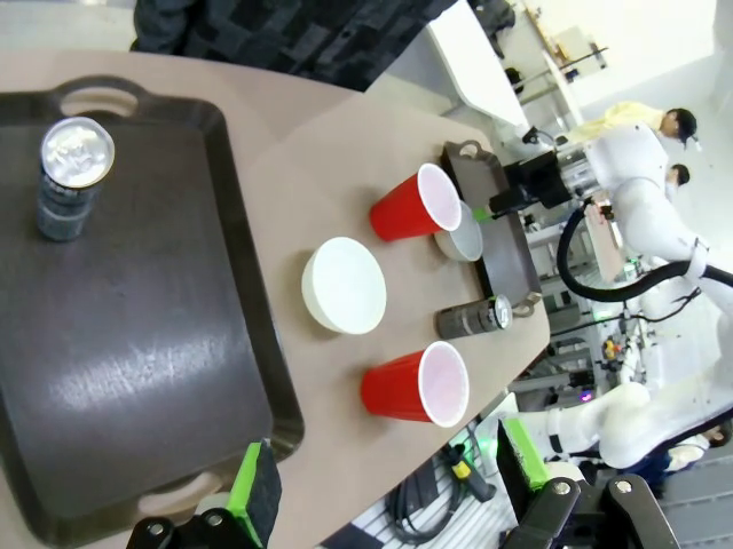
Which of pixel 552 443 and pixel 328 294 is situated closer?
pixel 328 294

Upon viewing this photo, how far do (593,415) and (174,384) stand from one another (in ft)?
2.75

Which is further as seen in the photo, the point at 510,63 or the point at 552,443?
the point at 510,63

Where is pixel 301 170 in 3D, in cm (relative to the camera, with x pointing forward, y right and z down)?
(52.1, -8.3, -14.2)

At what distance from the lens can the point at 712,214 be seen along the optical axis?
3069mm

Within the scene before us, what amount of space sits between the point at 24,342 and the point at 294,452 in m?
0.27

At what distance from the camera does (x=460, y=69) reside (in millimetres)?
1119

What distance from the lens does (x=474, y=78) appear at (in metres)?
1.18

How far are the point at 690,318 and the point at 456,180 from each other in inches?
102.94

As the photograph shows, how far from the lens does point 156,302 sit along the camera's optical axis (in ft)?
1.12

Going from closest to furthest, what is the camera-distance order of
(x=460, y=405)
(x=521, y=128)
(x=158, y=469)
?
(x=158, y=469), (x=460, y=405), (x=521, y=128)

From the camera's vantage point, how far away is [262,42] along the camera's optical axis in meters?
0.50

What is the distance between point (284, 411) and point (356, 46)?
52.1 centimetres

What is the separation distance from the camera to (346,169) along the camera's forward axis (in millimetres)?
586

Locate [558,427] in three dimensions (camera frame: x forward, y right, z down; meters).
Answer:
(0.861, 0.450, 0.343)

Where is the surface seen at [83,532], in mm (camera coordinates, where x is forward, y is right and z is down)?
(226, -221, 197)

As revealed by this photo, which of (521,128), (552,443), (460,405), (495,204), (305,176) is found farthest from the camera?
(521,128)

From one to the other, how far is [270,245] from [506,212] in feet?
1.28

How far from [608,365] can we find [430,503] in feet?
6.03

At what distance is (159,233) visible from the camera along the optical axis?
359 millimetres

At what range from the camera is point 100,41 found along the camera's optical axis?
102.2 cm

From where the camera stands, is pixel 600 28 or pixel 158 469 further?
pixel 600 28

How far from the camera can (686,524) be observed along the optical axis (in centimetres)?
161.0
